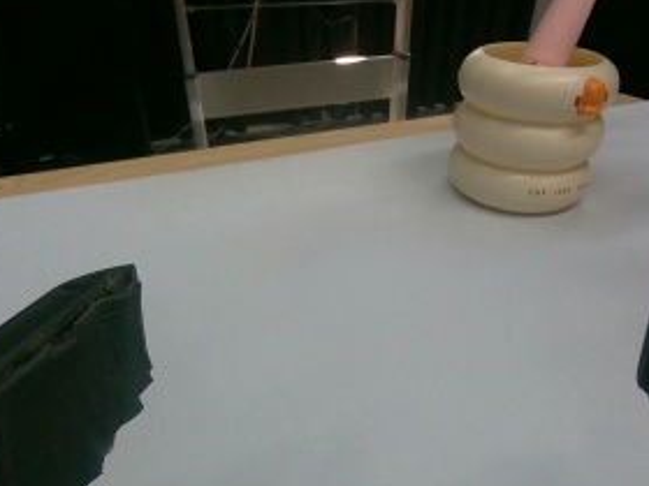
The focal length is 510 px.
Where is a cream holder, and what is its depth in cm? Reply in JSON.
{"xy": [527, 114], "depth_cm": 31.3}
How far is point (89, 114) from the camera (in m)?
1.64
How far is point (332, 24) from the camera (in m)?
1.83
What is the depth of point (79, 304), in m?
0.07
